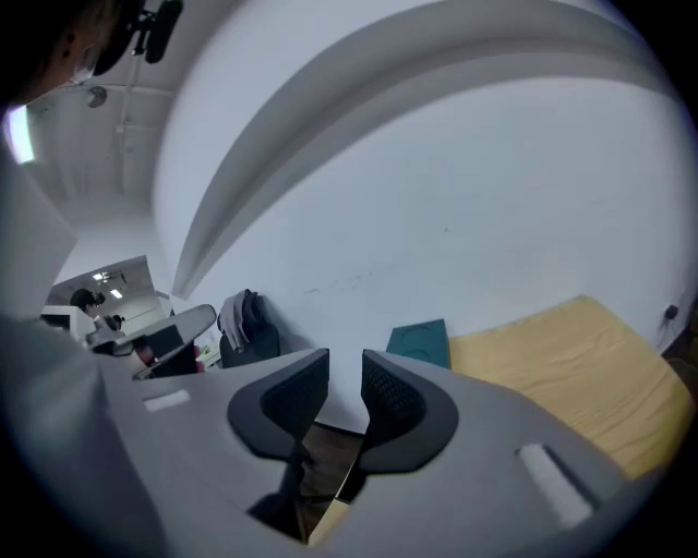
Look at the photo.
farther item, the spot at (227,268) vs the spot at (218,358):
spot at (218,358)
farther from viewpoint the spot at (250,322) vs the spot at (483,296):
spot at (250,322)
estimated depth of the spot at (338,383) (metres):
0.693
sensor-to-spot at (390,281) distance (metres):
0.453
camera depth of the spot at (335,267) (metres):
0.517
